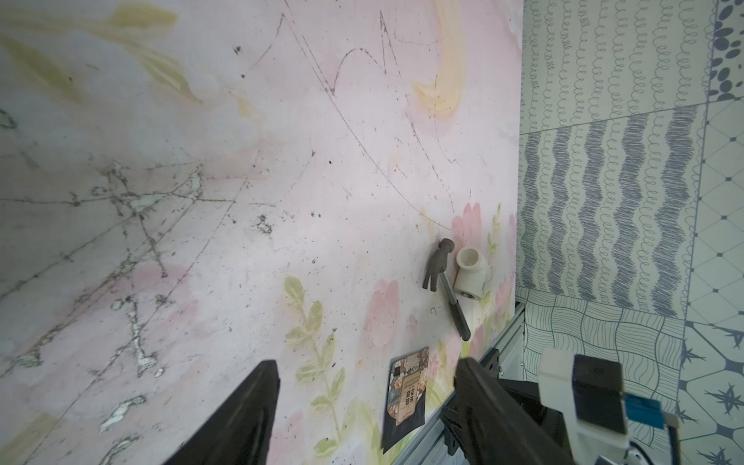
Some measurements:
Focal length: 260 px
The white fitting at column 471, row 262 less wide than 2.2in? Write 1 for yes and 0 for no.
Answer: 1
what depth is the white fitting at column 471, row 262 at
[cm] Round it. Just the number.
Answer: 36
